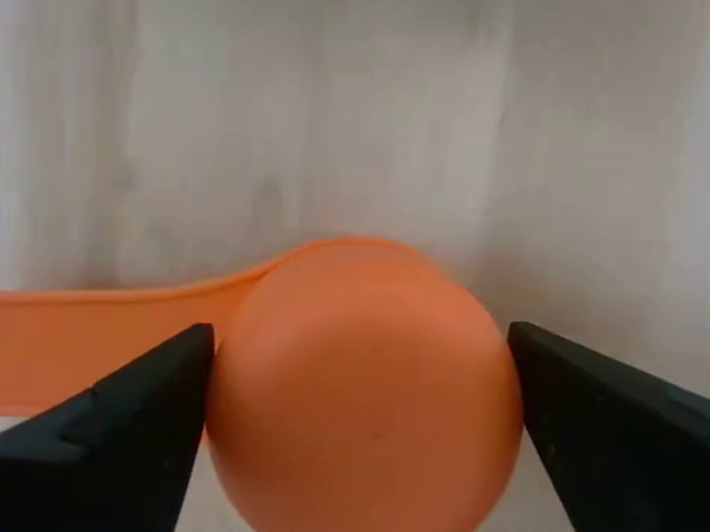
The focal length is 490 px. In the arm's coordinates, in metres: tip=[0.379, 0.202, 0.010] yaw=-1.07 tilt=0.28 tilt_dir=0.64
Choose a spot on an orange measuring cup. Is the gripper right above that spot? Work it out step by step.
Orange measuring cup: at (359, 404)
Where the gripper would land: (367, 349)
Error right in the image ~ -0.003 m
Error up in the image ~ -0.004 m
Image right, in the arm's axes = (cos(yaw), sin(yaw)) = (cos(-1.07), sin(-1.07)) = (0.480, -0.877)
Image up, in the arm's axes = (-sin(yaw), cos(yaw)) = (0.877, 0.480)
Move = error right * image right + error up * image up = -0.003 * (0.480, -0.877) + (-0.004) * (0.877, 0.480) = (-0.005, 0.001) m
Target = tip + move = (0.379, 0.202) + (-0.005, 0.001) = (0.374, 0.203) m
Length of the move = sqrt((-0.005)**2 + 0.001**2) = 0.005 m
Lined up (within 0.02 m)? 0.005 < 0.02, so yes
